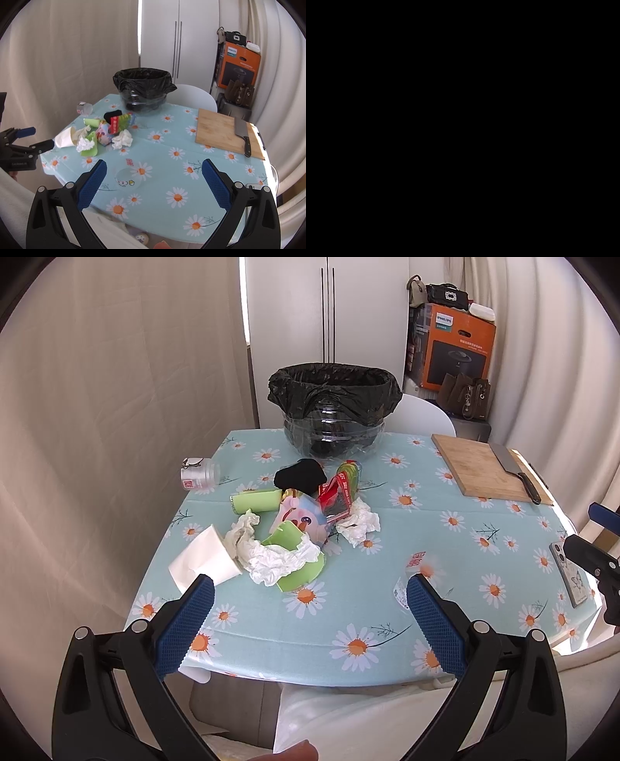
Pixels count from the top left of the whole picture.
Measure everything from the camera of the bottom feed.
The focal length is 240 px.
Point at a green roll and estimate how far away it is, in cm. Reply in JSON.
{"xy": [256, 502], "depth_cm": 37.9}
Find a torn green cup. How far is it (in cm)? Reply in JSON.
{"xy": [299, 567], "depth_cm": 30.4}
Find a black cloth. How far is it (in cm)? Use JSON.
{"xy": [300, 476], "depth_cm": 41.4}
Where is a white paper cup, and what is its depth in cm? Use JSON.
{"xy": [203, 558], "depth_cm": 29.2}
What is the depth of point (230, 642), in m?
0.257
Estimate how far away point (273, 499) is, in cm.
38.2
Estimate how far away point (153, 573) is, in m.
0.324
